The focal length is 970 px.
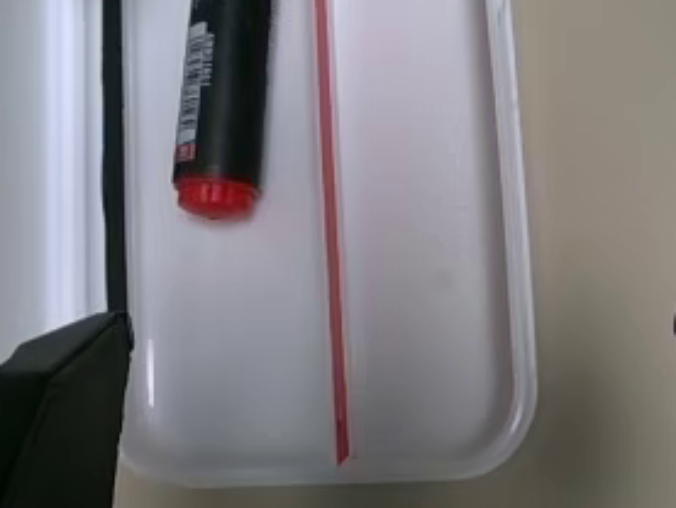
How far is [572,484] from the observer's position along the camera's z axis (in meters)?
0.18

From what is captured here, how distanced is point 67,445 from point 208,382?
9.6cm

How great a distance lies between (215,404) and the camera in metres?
0.19

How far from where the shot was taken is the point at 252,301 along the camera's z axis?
0.20m

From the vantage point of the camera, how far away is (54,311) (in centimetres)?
19.3

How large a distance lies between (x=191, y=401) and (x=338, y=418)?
31 millimetres

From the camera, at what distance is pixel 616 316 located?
18.4 centimetres

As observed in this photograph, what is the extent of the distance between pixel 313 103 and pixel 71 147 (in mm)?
51

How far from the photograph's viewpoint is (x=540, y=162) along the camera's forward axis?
0.19 metres

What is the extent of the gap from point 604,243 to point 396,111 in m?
0.05

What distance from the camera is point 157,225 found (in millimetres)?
204

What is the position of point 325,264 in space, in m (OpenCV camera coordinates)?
(-0.002, 0.002, 0.195)

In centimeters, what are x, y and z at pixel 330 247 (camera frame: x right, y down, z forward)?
(-0.1, -0.1, 19.6)

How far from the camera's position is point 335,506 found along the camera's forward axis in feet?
0.62

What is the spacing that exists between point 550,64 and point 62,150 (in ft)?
0.33

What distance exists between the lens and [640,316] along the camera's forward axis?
18.3 cm

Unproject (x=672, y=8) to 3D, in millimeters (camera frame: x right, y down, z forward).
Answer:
(66, -48, 193)

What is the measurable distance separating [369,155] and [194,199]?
3.7 cm
